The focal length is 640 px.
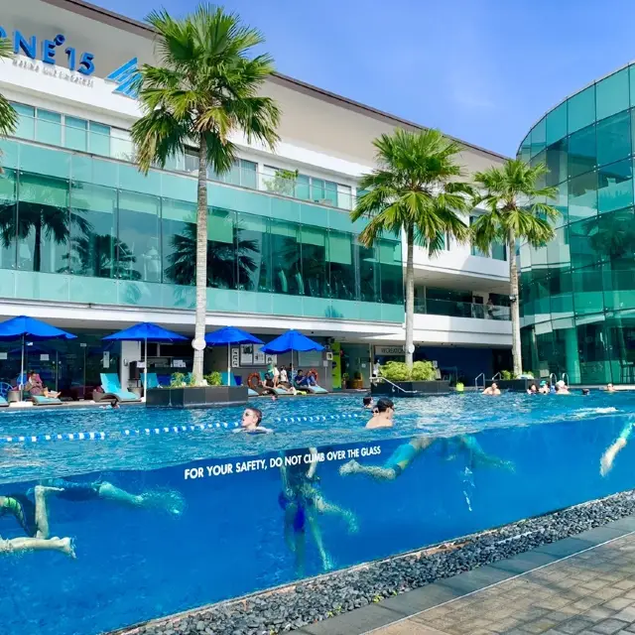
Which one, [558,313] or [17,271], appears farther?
[558,313]

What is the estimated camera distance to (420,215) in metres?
23.1

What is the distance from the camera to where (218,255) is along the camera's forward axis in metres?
24.4

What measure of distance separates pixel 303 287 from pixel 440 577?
22103 millimetres

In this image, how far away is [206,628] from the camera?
409 cm

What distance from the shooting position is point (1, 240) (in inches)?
757

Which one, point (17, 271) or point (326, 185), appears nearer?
point (17, 271)

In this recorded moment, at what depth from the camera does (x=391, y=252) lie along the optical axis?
30547 mm

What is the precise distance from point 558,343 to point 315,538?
28711 millimetres

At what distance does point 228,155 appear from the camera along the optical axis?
2008cm

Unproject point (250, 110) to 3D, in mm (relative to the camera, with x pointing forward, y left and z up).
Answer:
(18641, 1951, 6027)

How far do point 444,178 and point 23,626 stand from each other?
23.2 metres

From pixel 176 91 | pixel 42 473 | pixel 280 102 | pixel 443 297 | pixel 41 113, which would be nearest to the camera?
pixel 42 473

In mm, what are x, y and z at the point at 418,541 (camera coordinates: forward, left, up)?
(5992, -943, -2095)

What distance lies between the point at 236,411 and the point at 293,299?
1023 cm

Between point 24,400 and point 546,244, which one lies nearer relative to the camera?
point 24,400

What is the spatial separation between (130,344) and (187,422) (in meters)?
10.9

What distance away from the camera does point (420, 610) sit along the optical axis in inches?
166

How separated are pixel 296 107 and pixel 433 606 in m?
28.6

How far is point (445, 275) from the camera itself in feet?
121

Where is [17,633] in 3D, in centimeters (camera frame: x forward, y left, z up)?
(361, 170, -178)

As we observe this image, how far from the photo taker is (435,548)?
6.17 metres

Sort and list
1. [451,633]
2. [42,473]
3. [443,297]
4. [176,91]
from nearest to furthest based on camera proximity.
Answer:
[451,633] < [42,473] < [176,91] < [443,297]
